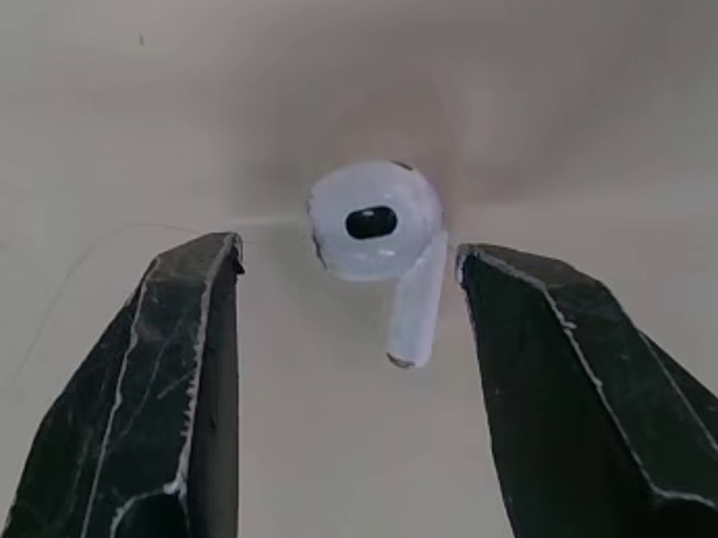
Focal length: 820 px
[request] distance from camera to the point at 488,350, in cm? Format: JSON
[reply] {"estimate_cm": 9.3}
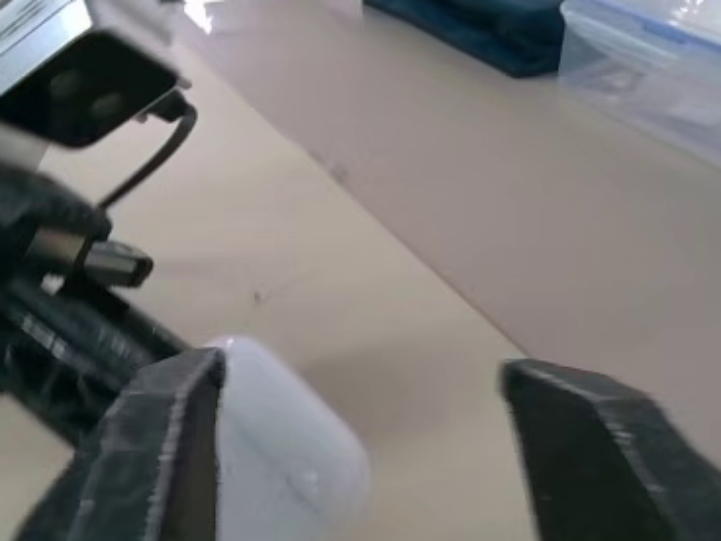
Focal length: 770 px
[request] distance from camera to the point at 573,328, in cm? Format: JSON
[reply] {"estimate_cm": 37.3}
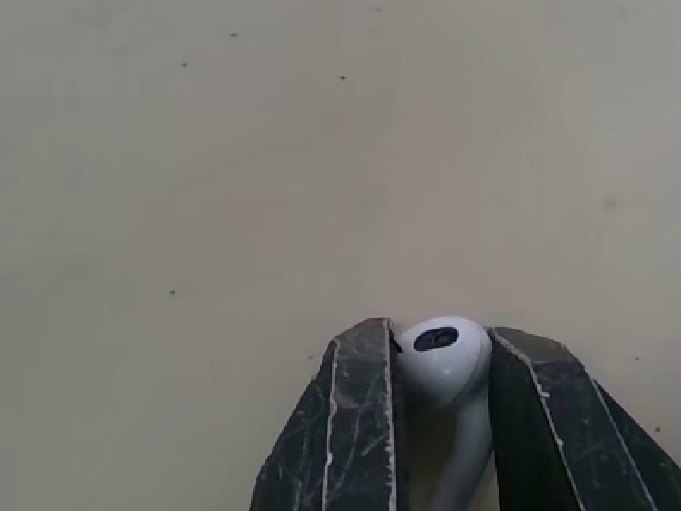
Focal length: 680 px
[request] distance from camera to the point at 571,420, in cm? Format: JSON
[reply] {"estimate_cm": 6.8}
